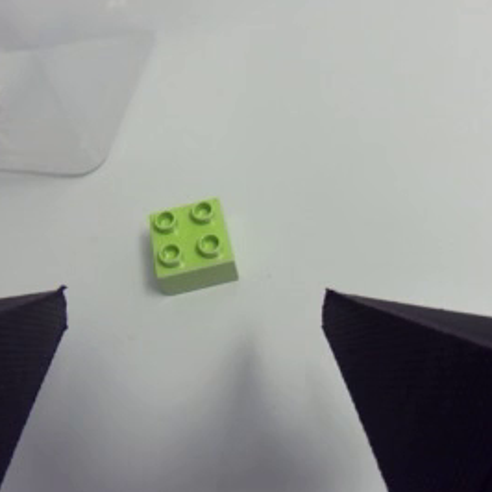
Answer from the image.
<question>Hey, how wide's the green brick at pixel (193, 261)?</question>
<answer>About 3.1 cm.</answer>
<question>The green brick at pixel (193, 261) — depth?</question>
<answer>Roughly 16.5 cm from the viewpoint.</answer>
